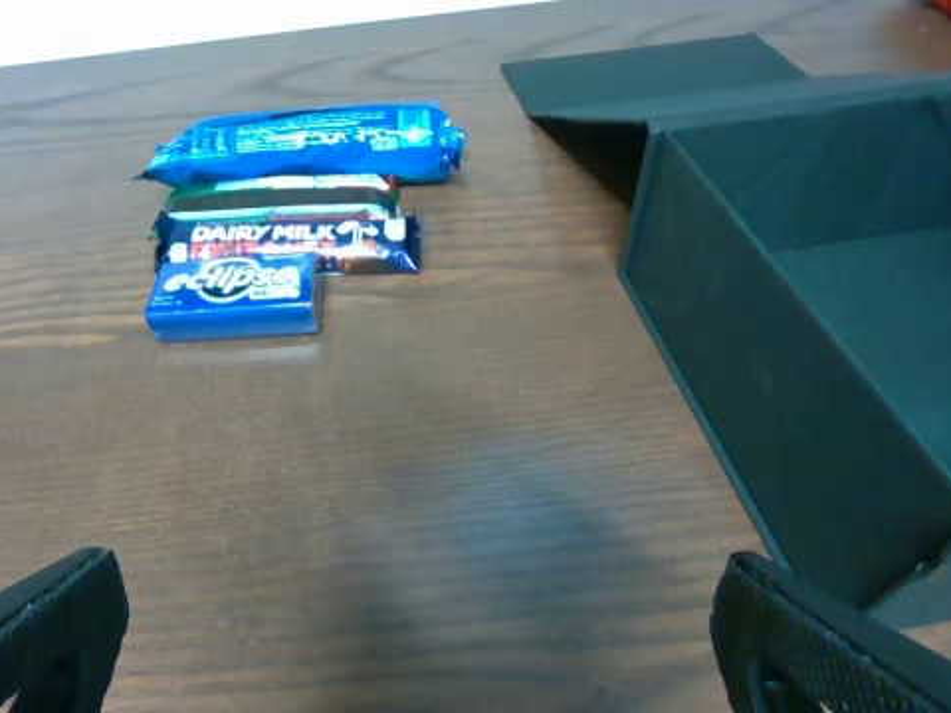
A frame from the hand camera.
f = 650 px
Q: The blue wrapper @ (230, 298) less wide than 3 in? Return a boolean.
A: True
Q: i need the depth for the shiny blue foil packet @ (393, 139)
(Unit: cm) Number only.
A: 35.3
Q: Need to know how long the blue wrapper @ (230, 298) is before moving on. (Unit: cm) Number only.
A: 8.0
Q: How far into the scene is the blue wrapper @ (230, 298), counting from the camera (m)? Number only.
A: 0.296
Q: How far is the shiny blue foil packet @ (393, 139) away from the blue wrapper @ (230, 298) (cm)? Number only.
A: 13.1
